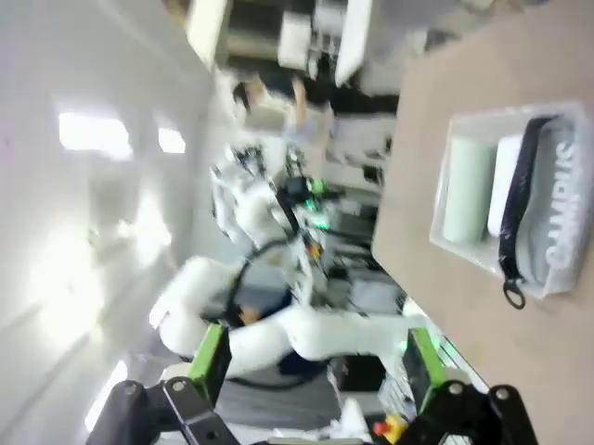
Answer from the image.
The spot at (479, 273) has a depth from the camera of 43.5 centimeters.
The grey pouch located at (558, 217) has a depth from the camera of 21.4 centimeters.
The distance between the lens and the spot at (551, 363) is 26.1 centimeters.
